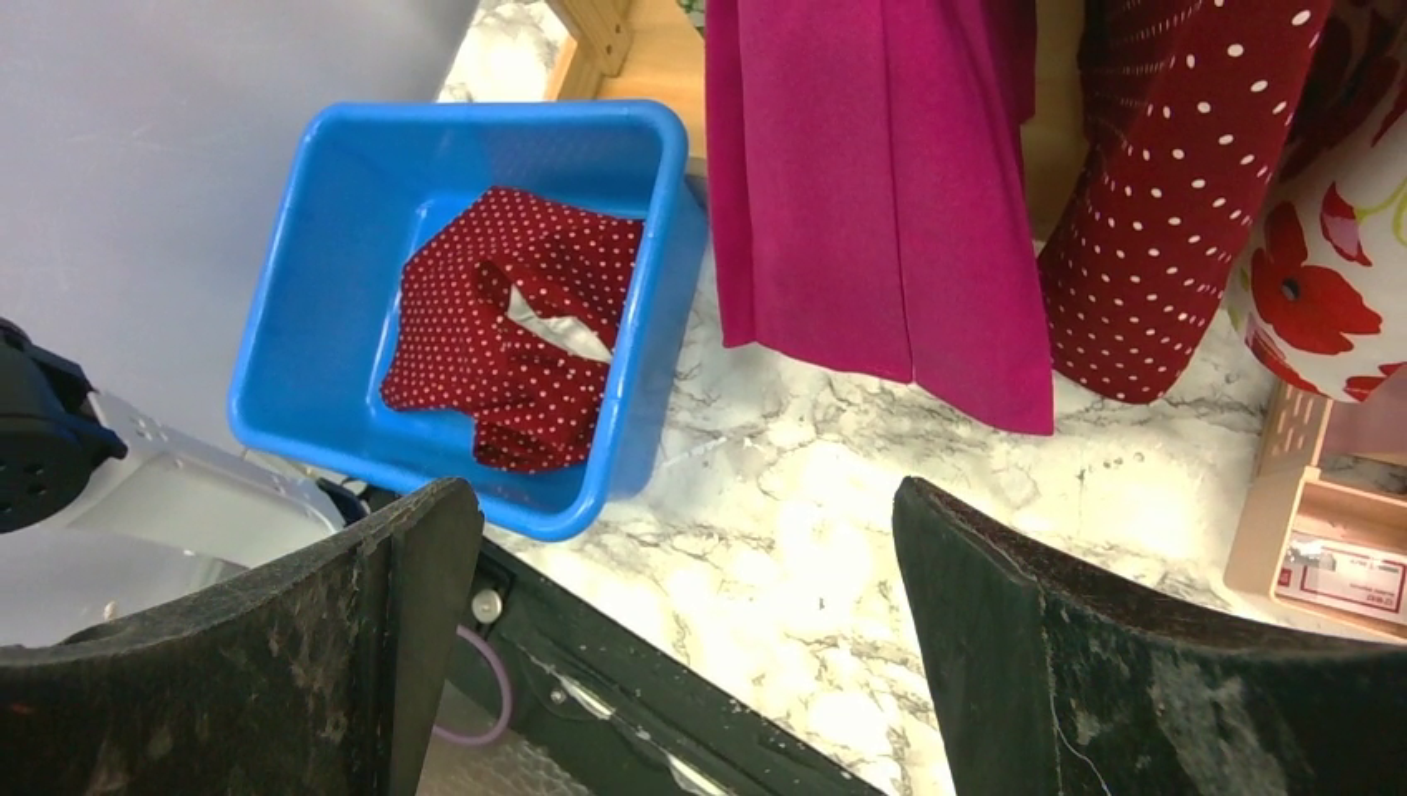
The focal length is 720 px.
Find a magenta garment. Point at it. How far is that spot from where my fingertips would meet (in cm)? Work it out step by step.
Where the fingertips would meet: pixel (682, 494), depth ≈ 14.9 cm
Magenta garment: pixel (871, 100), depth ≈ 20.5 cm
Forward = object depth − fingertip depth = 20.5 − 14.9 = 5.6 cm
Right of the fingertips ≈ 5.2 cm
Down from the fingertips ≈ -10.5 cm
Total distance = √(forward² + right² + down²) = √(5.6² + 5.2² + (-10.5)²) = 13.0 cm
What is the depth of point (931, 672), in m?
0.125
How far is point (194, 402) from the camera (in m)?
0.714
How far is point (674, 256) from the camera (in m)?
0.532
